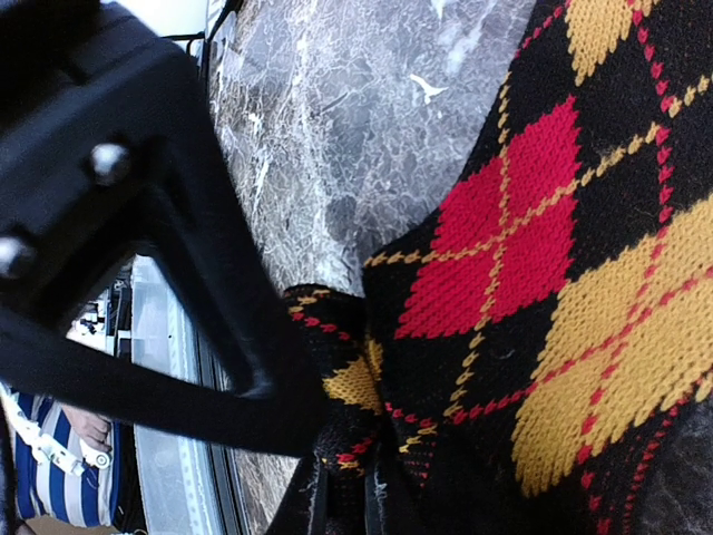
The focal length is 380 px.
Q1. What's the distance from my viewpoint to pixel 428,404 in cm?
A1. 7.5

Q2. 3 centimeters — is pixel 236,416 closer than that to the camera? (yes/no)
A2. no

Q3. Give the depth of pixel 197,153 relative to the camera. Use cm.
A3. 6.1

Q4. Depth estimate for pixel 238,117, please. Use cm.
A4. 24.0

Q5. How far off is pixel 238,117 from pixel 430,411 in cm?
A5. 23.1

